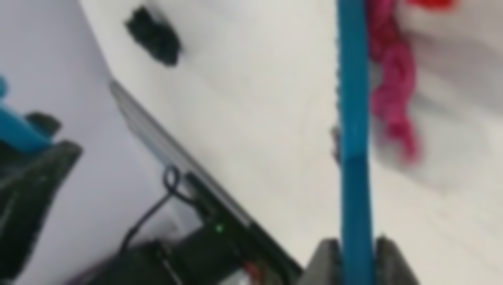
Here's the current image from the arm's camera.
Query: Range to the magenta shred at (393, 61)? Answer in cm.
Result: 20.0 centimeters
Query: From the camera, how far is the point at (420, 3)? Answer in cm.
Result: 16.2 centimeters
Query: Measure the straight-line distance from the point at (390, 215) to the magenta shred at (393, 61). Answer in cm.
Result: 10.7 centimeters
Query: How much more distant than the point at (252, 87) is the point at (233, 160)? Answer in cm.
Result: 11.6 centimeters
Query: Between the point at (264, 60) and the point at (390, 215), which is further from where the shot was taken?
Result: The point at (264, 60)
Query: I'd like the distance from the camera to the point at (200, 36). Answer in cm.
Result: 40.1 centimeters
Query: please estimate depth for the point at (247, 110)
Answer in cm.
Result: 38.9 centimeters
